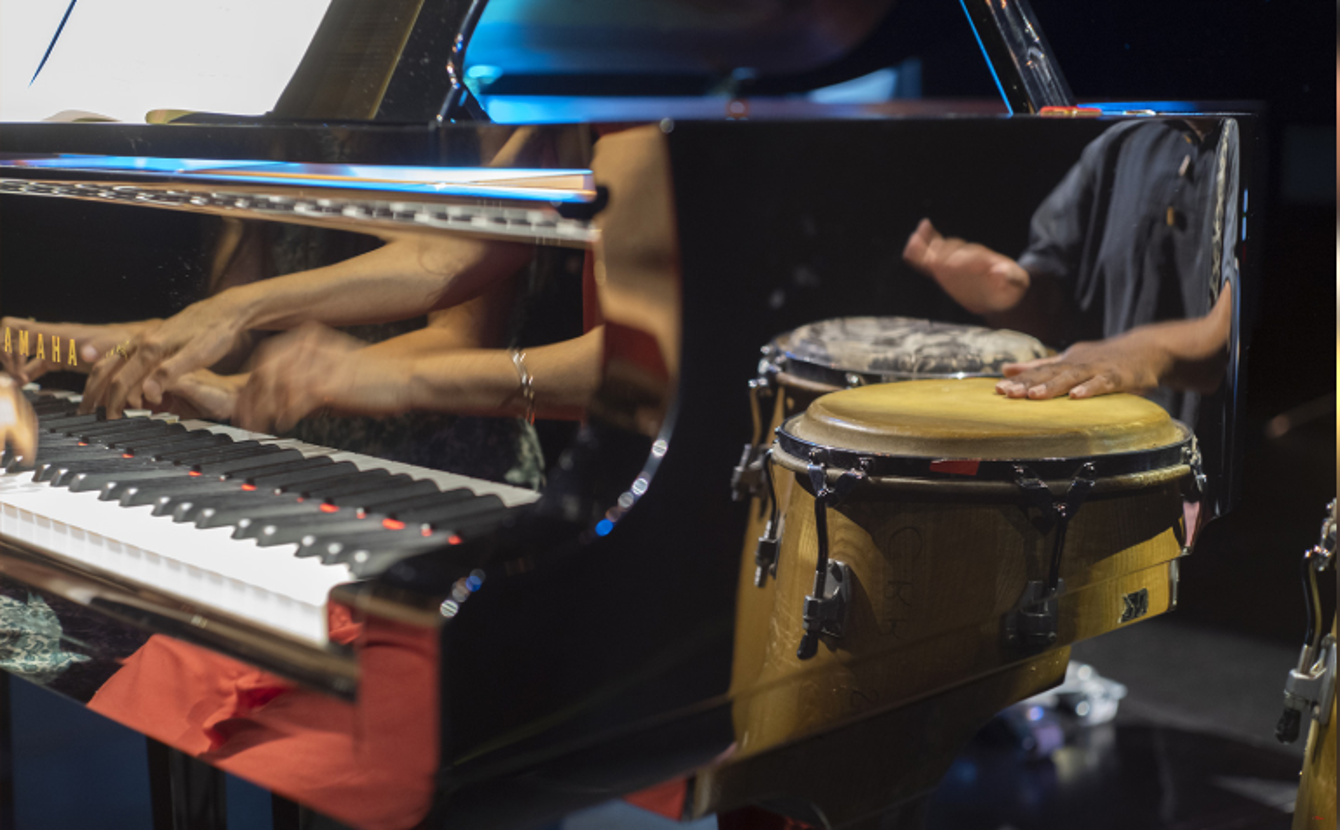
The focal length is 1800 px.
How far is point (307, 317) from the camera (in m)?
0.95
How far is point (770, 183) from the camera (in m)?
0.88
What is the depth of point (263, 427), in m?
0.98
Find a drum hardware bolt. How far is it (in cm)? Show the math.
Location: (1314, 653)
Edge pixels: (1295, 740), (1332, 502)
Size in pixels = √((1332 - 1295)² + (740 - 502)²) = 241 px
Actual size ≈ 16.0 cm
Distance = focal length · actual size / size in pixels = 1800 · 16.0 / 241 = 119.5 cm
